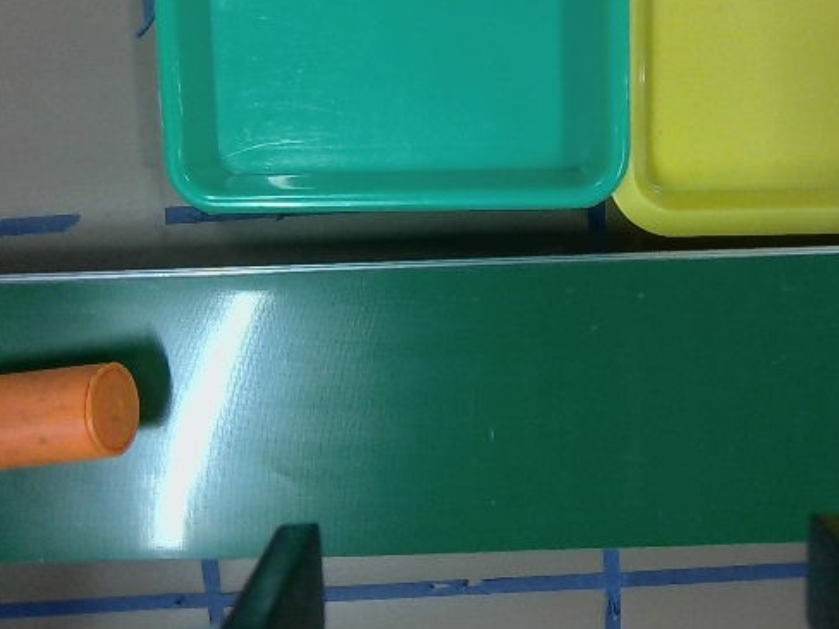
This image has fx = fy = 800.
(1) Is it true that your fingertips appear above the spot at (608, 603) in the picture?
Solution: Yes.
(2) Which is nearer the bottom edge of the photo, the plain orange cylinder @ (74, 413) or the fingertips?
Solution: The fingertips are nearer the bottom of the photo than the plain orange cylinder @ (74, 413).
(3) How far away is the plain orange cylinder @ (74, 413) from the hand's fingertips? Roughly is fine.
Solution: I'd put it at 0.30 meters.
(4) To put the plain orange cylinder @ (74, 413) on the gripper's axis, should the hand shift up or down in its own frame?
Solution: You'd move down.
